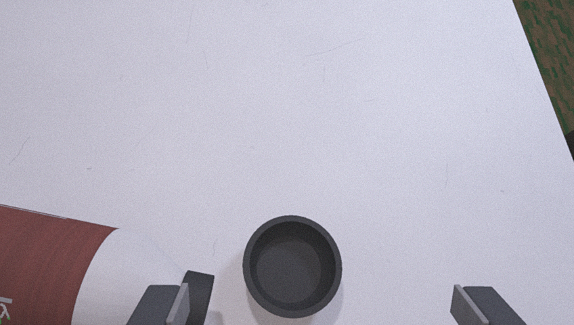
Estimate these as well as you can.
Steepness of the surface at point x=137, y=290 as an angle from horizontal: 31°
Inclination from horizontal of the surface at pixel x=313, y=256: 1°
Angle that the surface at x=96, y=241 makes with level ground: 36°
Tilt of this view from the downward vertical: 27°
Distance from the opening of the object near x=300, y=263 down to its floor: 0.014 m
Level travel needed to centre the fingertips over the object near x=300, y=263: 0.023 m
